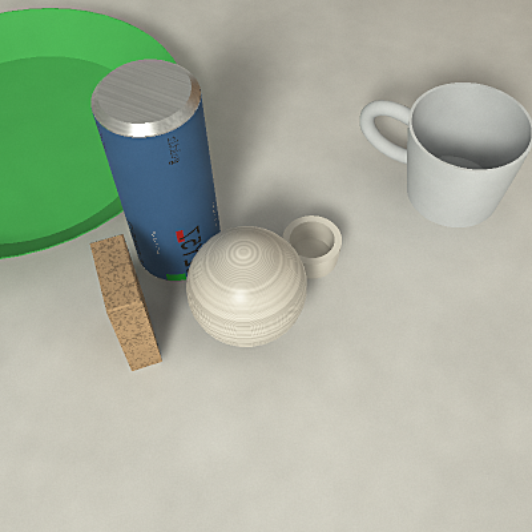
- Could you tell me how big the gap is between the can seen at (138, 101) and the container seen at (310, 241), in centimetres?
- 3.8 centimeters.
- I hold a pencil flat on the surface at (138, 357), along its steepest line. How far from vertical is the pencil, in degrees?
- 0°.
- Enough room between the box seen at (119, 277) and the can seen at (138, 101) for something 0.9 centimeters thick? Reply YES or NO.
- YES.
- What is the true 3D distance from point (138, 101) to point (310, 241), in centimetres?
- 15.6 centimeters.
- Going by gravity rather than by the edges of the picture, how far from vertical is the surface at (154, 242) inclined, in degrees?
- 0°.
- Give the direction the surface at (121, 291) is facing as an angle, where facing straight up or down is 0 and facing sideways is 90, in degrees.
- 0°.
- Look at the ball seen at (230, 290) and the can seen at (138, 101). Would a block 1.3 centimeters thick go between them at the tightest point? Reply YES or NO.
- NO.
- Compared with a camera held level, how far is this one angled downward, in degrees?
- 57°.
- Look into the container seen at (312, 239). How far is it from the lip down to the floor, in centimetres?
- 1.6 centimeters.
